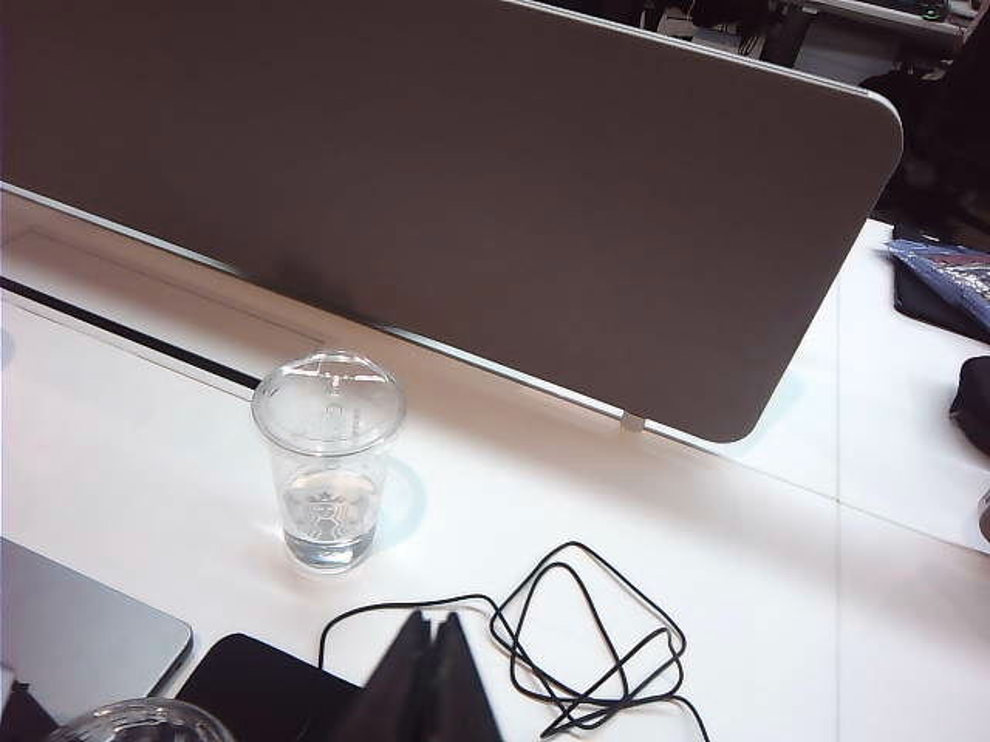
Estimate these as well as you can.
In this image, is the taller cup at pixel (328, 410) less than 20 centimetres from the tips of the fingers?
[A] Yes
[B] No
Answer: B
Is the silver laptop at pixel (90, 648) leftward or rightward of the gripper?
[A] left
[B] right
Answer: A
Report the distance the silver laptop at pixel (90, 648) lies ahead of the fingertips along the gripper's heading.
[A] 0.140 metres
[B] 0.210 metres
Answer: B
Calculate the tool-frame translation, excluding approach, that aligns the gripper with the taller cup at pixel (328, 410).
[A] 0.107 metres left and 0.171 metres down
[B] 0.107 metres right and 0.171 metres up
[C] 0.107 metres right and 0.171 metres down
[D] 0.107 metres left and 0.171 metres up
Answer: A
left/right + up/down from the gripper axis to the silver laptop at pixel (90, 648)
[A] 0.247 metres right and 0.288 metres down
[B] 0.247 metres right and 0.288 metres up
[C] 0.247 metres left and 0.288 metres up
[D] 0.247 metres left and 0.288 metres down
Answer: D
